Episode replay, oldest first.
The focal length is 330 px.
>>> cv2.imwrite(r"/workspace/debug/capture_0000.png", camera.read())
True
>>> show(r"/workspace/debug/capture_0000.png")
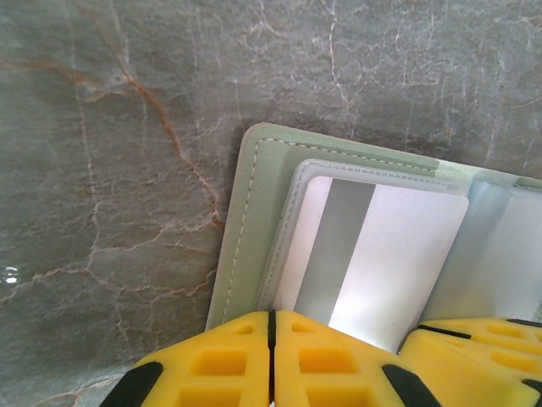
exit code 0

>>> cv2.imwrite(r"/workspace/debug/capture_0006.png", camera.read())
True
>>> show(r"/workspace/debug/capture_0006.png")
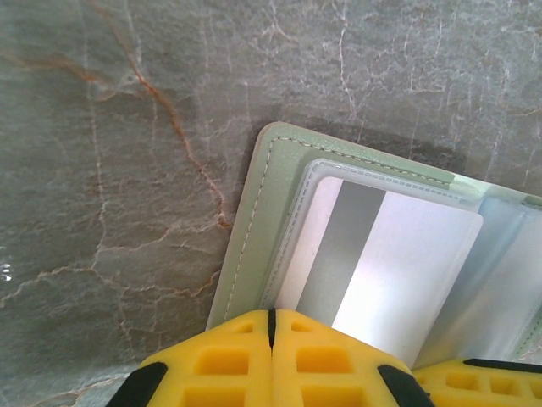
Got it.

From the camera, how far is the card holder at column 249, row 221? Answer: 0.085 meters from the camera.
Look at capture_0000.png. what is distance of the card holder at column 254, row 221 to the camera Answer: Close to 0.083 meters.
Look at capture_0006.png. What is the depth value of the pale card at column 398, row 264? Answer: Estimated at 0.098 meters.
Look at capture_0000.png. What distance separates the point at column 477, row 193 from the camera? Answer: I'd say 0.105 meters.
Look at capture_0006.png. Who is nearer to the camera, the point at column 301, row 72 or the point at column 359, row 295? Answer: The point at column 301, row 72 is nearer.
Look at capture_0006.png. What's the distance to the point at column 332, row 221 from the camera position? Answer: About 0.088 meters from the camera.
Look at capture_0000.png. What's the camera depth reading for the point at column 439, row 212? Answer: It's 0.099 meters away.
